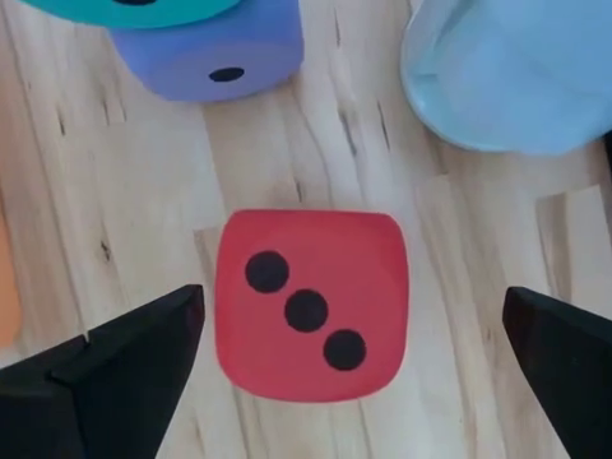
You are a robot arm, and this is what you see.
[request] If I want to set a napkin beside the red die @ x=311, y=288 on the side away from the purple die @ x=212, y=59, which side of the red die @ x=311, y=288 is that in the image, right or left?
[reply] right
[request] Knock the purple die @ x=212, y=59 into the red die @ x=311, y=288: which way does the red die @ x=311, y=288 go on camera, right or left?
[reply] right
